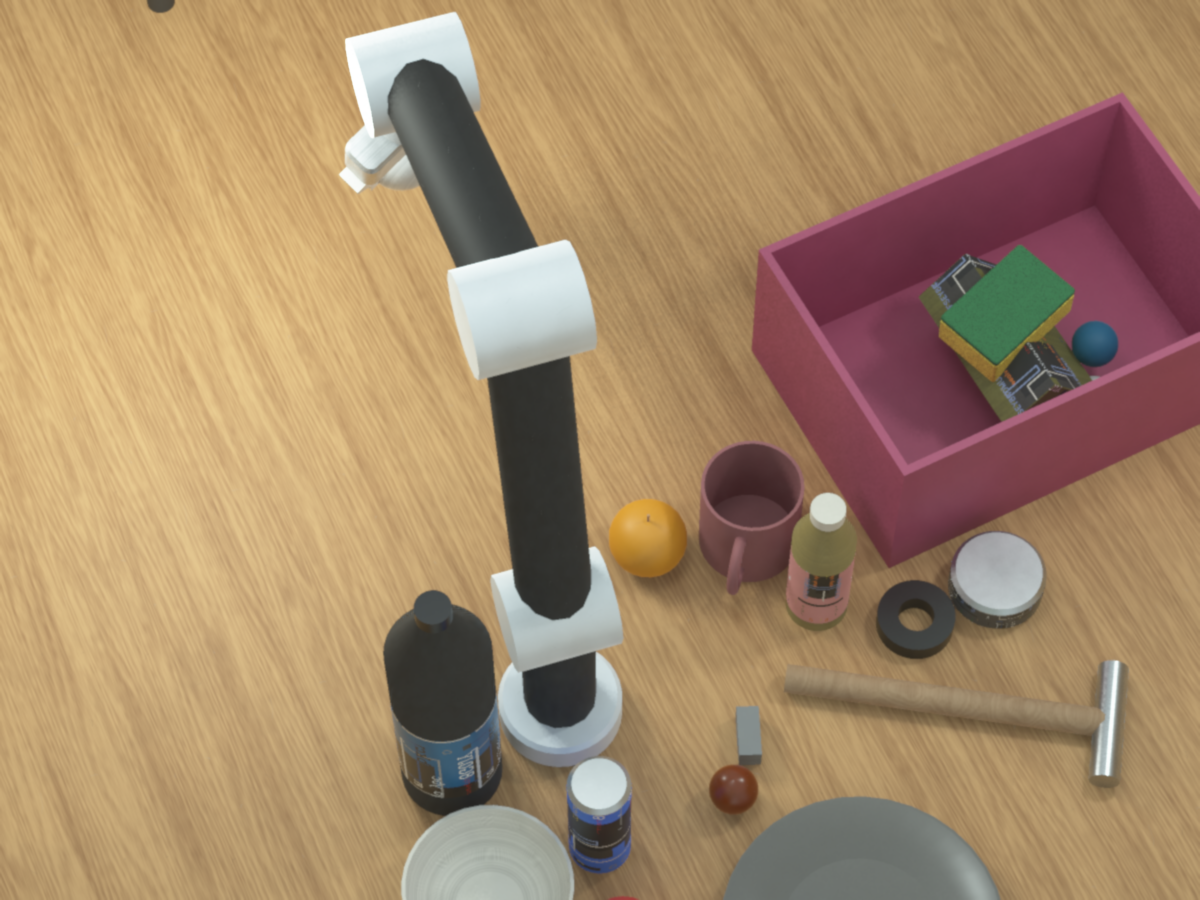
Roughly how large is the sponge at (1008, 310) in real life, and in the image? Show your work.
Actual span ≈ 11.3 cm
Edge pixels: (961, 354), (1052, 270)
Span in pixels = √((1052 - 961)² + (354 - 270)²) = 124 px
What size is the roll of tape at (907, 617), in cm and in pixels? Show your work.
Actual span ≈ 6.9 cm
Edge pixels: (877, 611), (953, 627)
Span in pixels = √((953 - 877)² + (627 - 611)²) = 78 px
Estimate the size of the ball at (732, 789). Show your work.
Actual span ≈ 4.2 cm
Edge pixels: (711, 800), (755, 778)
Span in pixels = √((755 - 711)² + (800 - 778)²) = 49 px
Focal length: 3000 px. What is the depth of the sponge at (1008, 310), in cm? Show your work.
Depth = focal length × actual span / span in pixels = 3000 × 11.3 / 124 = 273.4 cm
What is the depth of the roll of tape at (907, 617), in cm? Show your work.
Depth = focal length × actual span / span in pixels = 3000 × 6.9 / 78 = 265.4 cm
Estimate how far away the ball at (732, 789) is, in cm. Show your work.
Depth = focal length × actual span / span in pixels = 3000 × 4.2 / 49 = 257.1 cm
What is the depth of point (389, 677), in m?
2.397
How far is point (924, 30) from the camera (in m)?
3.006
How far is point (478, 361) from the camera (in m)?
2.146
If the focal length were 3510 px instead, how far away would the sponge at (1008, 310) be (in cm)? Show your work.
Depth = focal length × actual span / span in pixels = 3510 × 11.3 / 124 = 319.9 cm
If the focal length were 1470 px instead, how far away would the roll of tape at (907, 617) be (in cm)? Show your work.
Depth = focal length × actual span / span in pixels = 1470 × 6.9 / 78 = 130.0 cm
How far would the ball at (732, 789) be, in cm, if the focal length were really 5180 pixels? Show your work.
Depth = focal length × actual span / span in pixels = 5180 × 4.2 / 49 = 444.0 cm
